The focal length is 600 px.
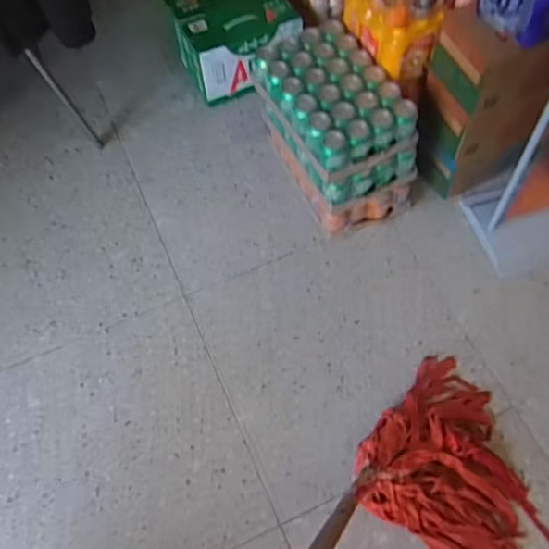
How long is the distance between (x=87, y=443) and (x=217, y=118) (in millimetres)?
1079

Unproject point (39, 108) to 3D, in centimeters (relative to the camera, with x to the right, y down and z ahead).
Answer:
(-77.9, -55.3, 200.5)

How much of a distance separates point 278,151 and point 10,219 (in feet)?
2.690

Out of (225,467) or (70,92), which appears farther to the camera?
(70,92)

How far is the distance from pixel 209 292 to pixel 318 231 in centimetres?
35.5

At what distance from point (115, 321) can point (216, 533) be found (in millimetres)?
594

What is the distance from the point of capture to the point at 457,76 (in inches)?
57.53

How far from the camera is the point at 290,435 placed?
4.794 ft

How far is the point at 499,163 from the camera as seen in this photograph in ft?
5.363

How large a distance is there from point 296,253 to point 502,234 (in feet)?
1.905

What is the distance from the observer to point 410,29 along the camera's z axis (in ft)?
4.734

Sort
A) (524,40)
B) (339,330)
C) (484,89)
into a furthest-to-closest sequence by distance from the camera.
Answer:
(339,330)
(484,89)
(524,40)

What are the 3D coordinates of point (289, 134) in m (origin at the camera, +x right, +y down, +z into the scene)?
(0.042, -0.382, 1.620)

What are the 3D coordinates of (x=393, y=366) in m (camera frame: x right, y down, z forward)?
(0.303, 0.231, 1.526)

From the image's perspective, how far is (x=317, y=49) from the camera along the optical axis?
1598 mm

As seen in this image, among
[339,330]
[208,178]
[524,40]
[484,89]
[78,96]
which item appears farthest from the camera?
[78,96]

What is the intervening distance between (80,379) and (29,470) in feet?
0.772

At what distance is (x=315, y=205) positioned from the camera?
5.482 feet

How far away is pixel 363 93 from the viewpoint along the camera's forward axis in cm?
150.1

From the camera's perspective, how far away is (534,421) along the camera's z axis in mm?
1468

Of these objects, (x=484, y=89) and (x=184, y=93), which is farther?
(x=184, y=93)

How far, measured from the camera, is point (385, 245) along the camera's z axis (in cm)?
170.3

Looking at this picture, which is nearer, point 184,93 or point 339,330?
point 339,330
